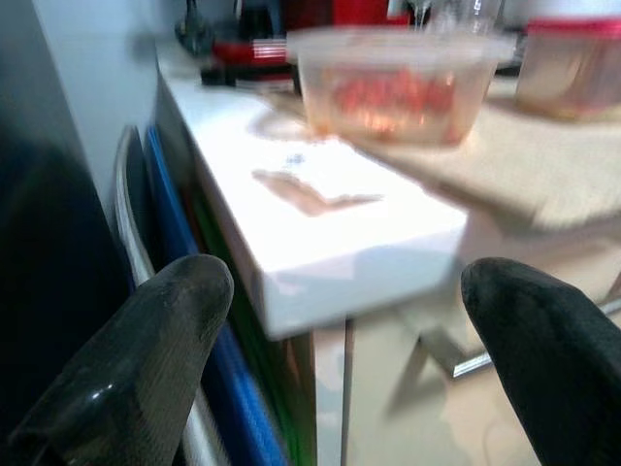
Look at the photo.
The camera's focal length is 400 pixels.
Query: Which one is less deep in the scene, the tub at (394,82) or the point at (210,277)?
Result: the point at (210,277)
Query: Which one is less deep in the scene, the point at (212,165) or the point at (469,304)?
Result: the point at (469,304)
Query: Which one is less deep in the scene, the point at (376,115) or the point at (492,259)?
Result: the point at (492,259)
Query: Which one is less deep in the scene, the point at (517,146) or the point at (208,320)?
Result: the point at (208,320)
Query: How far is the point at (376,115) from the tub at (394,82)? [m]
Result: approximately 0.022 meters
